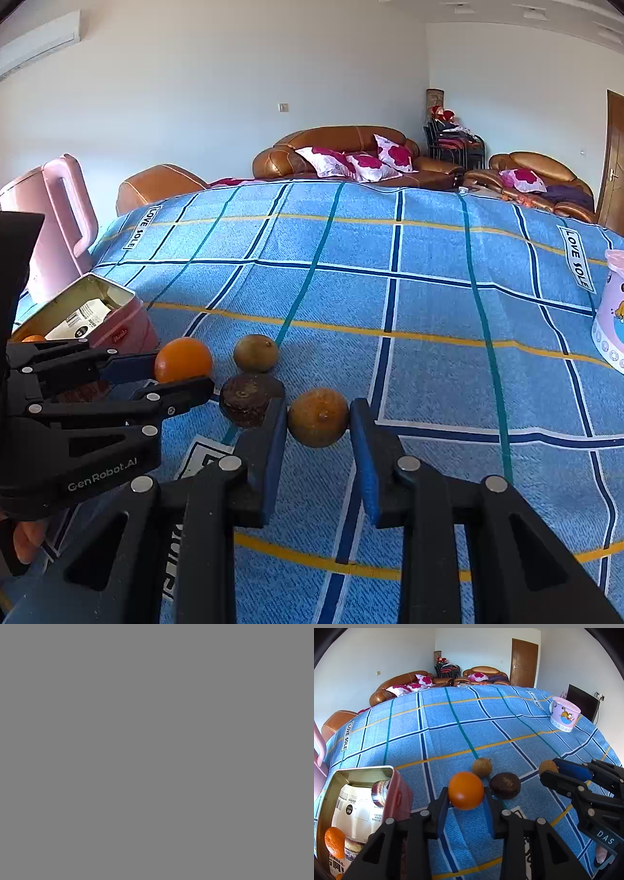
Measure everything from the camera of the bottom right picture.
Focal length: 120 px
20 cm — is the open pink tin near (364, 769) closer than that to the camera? yep
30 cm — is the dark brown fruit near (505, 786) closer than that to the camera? yep
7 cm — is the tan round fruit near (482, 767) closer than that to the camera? nope
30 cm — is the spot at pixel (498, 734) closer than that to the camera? yep
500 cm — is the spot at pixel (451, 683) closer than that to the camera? yep
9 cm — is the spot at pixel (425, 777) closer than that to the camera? nope
